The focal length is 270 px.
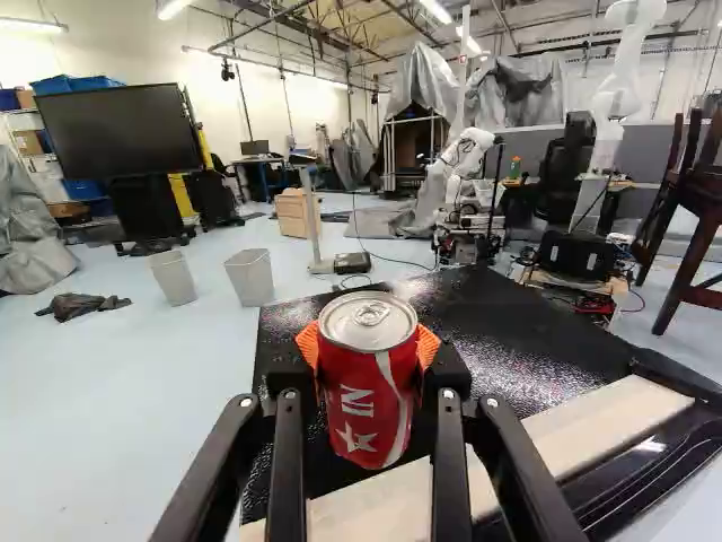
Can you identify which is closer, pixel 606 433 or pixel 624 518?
pixel 624 518

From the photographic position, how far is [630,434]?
0.236 meters

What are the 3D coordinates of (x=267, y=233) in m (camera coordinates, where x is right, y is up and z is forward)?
(-1.611, 0.755, 4.143)

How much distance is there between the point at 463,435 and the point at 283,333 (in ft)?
1.134

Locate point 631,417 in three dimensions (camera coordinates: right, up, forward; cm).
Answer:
(24.5, -12.8, 25.1)

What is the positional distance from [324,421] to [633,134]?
3.712m

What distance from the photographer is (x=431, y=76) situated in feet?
13.679

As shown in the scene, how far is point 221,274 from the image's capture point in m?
2.739

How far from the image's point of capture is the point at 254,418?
0.390 ft

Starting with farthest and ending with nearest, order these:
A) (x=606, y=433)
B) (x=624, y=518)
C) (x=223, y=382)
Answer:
(x=223, y=382) > (x=606, y=433) > (x=624, y=518)

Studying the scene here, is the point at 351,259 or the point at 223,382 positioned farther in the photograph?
the point at 351,259

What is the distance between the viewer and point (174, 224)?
3.614 meters

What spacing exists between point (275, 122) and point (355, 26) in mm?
2965

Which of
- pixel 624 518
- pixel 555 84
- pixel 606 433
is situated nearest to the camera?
pixel 624 518

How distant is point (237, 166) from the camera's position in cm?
645.4

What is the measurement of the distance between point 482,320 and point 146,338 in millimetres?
2210

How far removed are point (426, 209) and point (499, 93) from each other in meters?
1.586

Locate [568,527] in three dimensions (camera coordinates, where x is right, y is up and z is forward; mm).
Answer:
(58, -72, 77)

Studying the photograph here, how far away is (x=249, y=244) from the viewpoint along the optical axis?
12.083 feet

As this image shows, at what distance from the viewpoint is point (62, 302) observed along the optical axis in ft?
6.982

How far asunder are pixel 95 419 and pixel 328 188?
736.1 cm

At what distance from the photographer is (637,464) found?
222mm
